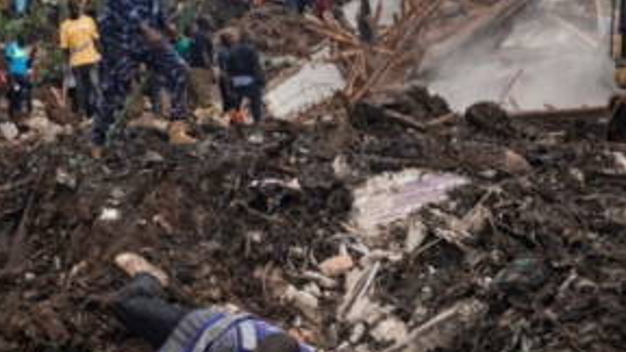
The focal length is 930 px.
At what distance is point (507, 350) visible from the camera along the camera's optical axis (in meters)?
4.40

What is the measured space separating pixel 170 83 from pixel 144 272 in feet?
9.68

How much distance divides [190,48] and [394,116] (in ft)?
21.8

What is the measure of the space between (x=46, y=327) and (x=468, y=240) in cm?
260

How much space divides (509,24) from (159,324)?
13.2m

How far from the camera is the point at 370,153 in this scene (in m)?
7.46

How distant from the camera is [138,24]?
7.60m

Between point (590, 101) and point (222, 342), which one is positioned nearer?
point (222, 342)

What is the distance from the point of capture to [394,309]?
5176 millimetres

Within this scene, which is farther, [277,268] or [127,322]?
[277,268]

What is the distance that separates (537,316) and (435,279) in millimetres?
947

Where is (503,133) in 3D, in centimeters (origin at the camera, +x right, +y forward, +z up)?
(162, 832, 36)

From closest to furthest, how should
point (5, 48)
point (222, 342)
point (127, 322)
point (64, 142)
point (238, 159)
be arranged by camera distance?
point (222, 342)
point (127, 322)
point (238, 159)
point (64, 142)
point (5, 48)

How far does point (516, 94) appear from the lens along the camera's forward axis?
50.3 feet

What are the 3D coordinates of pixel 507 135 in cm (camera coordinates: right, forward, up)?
(165, 829, 34)

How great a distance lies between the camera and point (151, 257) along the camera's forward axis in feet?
19.3

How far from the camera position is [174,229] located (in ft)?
20.7

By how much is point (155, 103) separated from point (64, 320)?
9031 millimetres

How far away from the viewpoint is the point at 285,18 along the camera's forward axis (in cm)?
2361

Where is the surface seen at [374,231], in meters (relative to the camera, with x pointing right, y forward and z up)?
(0.40, 6.25, -0.37)

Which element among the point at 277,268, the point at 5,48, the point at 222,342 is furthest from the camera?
the point at 5,48

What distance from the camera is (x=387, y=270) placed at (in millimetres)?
5627

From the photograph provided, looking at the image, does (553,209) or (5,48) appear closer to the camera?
(553,209)
